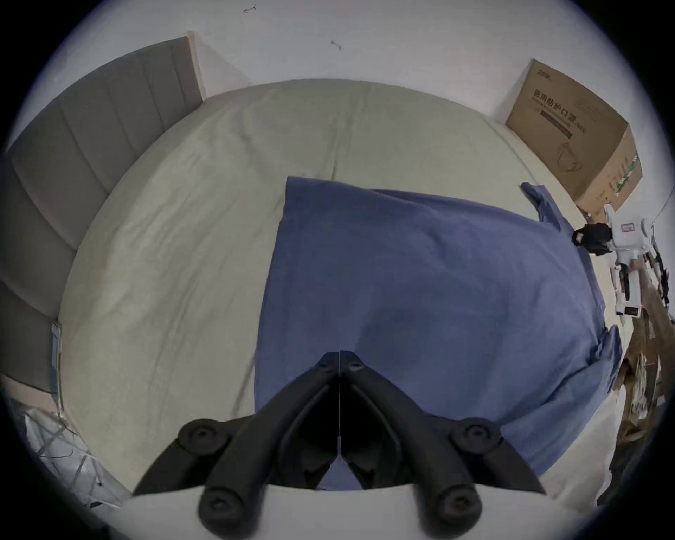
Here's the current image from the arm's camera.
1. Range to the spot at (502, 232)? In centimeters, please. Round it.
Roughly 21cm.
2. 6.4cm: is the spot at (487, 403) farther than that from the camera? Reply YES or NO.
YES.
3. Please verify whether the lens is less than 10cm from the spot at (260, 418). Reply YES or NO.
YES.
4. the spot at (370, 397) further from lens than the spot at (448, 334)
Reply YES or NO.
NO.
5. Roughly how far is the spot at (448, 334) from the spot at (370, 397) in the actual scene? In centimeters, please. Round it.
Roughly 11cm.
